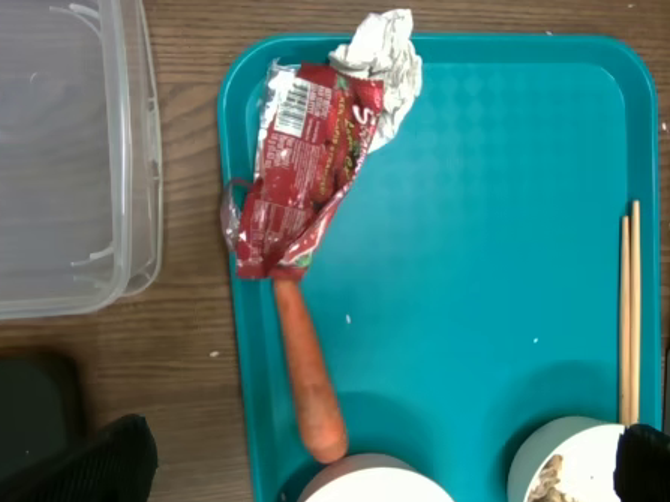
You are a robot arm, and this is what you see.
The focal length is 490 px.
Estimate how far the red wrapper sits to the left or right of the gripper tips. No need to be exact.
4cm left
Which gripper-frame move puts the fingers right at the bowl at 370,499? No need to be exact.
1cm left, 19cm down and 14cm forward
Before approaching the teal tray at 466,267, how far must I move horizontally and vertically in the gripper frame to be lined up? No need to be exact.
6cm right and 8cm down
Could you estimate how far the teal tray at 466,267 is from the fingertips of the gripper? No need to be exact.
About 26cm
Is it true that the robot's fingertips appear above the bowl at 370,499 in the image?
Yes
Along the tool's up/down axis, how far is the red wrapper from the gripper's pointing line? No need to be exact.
1cm up
